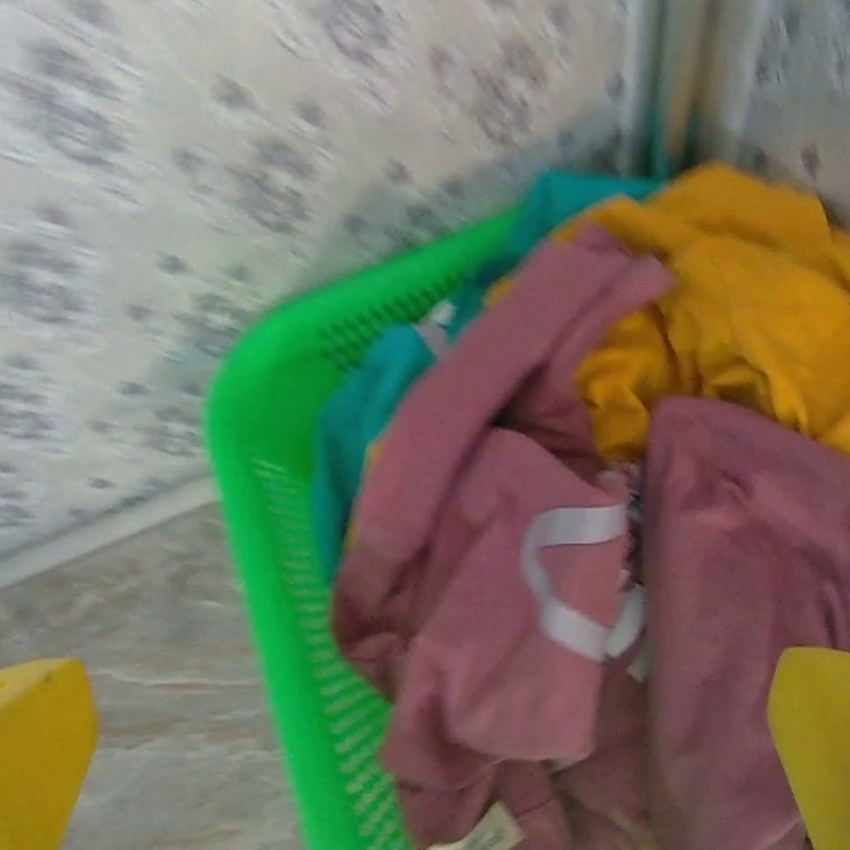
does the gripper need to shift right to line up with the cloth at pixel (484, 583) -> yes
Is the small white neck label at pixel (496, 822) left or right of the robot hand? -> right
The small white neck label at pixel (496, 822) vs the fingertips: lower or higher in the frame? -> lower
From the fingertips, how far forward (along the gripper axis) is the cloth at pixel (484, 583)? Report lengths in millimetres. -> 139 millimetres
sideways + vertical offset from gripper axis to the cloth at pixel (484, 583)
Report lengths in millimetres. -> right 21 millimetres, down 91 millimetres
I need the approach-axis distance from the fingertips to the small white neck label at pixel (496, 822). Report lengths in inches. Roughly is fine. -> 4 inches
